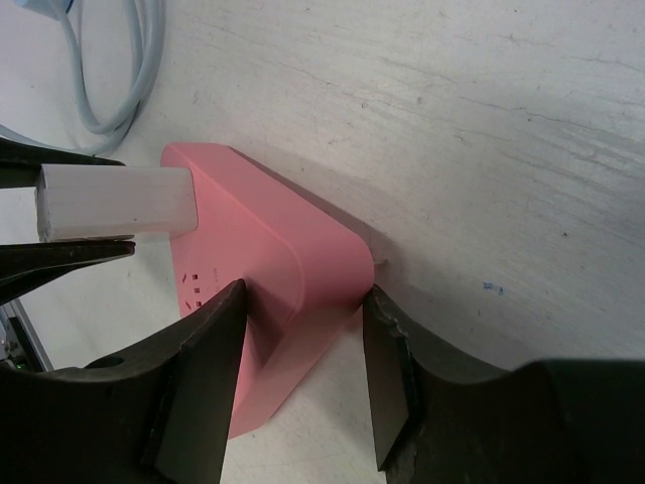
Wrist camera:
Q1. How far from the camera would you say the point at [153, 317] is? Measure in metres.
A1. It's 0.285 m away.

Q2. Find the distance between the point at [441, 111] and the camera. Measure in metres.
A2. About 0.139 m from the camera.

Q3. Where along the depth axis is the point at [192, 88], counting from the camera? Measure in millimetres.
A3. Looks like 234 mm.

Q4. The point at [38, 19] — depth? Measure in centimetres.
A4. Roughly 39.9 cm.

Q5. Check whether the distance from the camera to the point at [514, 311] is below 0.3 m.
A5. Yes

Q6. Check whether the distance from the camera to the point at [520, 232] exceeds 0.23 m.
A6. No

